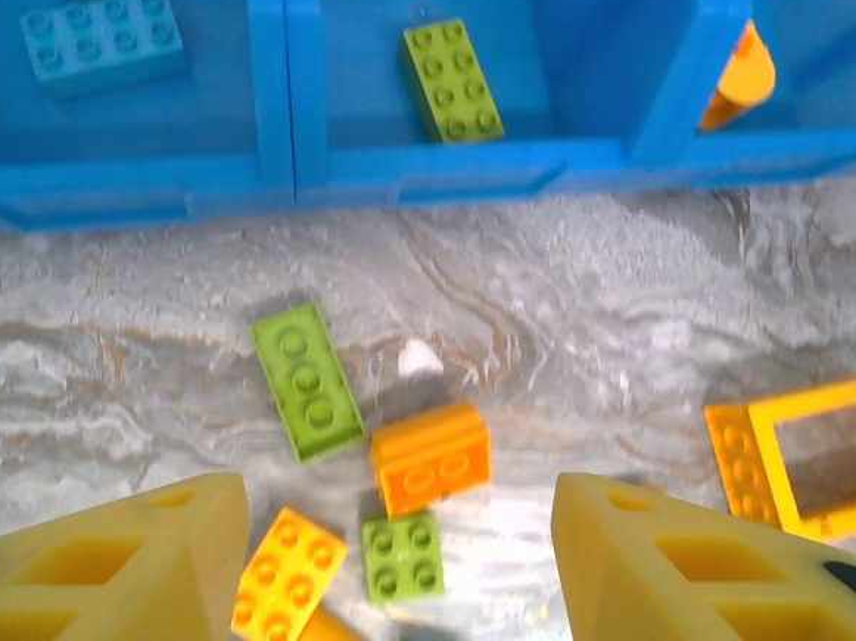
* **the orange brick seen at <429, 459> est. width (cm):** 5
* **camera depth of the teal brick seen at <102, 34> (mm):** 253
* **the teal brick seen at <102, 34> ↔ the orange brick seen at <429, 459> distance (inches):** 9
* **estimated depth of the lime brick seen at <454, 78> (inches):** 11
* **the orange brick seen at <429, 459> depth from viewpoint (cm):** 23
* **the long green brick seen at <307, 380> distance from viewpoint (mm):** 253
